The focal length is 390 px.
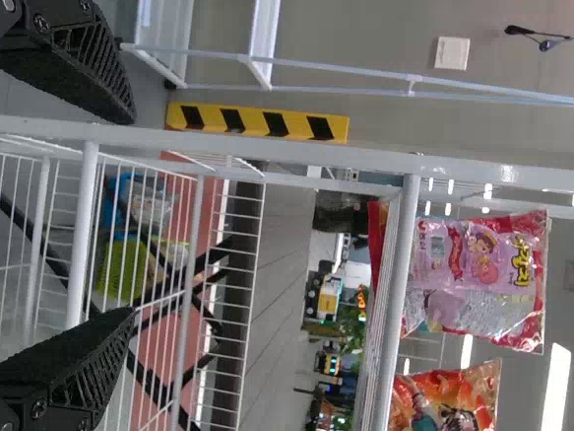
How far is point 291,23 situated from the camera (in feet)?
5.323

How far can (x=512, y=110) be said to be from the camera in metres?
1.448

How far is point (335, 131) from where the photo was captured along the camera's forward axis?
156.7cm

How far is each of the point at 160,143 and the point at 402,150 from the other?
142.2 centimetres

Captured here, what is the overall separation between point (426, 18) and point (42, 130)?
5.153 ft

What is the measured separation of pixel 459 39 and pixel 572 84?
43.9 cm

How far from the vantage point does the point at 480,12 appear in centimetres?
147.8

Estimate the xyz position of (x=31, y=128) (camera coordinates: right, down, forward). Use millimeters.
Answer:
(-228, -78, 342)

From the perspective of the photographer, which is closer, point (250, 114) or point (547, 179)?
point (547, 179)

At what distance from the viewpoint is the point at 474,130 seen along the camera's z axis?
147.1cm

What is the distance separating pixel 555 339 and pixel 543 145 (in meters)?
1.468

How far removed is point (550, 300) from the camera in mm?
2280

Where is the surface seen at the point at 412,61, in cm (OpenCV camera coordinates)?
(49.5, -60.9, 152.4)

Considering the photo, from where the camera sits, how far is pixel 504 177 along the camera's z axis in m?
0.272

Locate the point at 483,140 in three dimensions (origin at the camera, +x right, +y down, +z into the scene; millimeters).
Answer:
(749, -285, 1463)

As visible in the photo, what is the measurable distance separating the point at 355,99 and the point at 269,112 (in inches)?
14.14

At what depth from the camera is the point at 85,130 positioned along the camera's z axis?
334 mm

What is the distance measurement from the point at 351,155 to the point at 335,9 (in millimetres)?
1532

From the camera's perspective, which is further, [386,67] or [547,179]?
[386,67]

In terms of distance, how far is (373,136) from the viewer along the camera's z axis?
1541 mm
